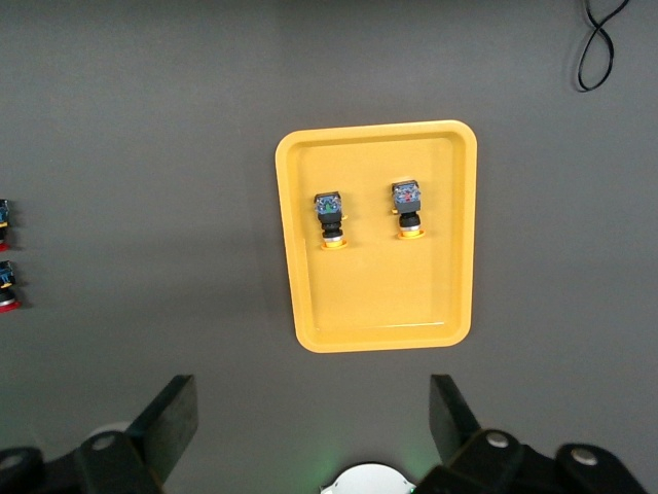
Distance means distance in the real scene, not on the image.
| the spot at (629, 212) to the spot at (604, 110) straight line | 153 millimeters. |
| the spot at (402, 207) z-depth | 540 millimeters. |
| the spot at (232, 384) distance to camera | 682 millimeters. |
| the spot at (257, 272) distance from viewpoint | 615 millimeters. |
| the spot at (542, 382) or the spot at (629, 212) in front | The spot at (629, 212). |
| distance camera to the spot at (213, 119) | 546 millimeters. |
